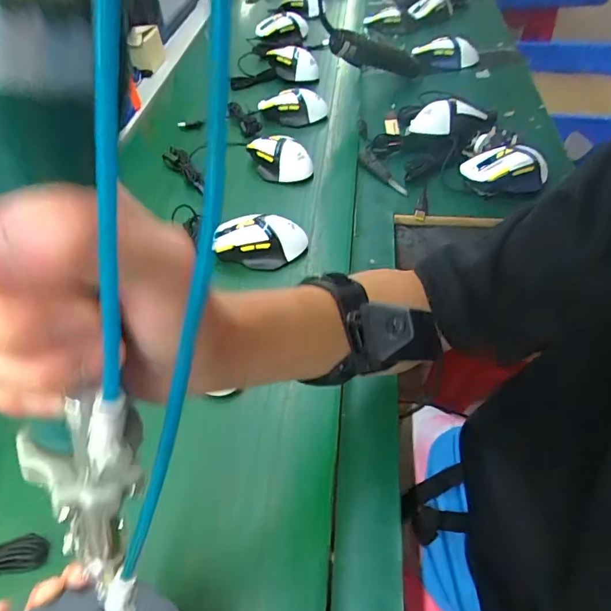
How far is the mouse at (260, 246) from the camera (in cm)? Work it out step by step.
Opposite edges: (214, 239), (308, 245)
True span across the view ≈ 11.4 cm
Apparent span = sqrt((308 - 214)^2 + (245 - 239)^2) = 94 px
Focal length ≈ 450 px
Depth = focal length * true span / apparent span = 450 * 11.4 / 94 = 54.6 cm
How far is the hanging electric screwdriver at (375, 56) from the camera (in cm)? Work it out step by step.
Opposite edges: (328, 39), (420, 73)
True span across the view ≈ 16.4 cm
Apparent span = sqrt((420 - 328)^2 + (73 - 39)^2) = 98 px
Depth = focal length * true span / apparent span = 450 * 16.4 / 98 = 75.3 cm
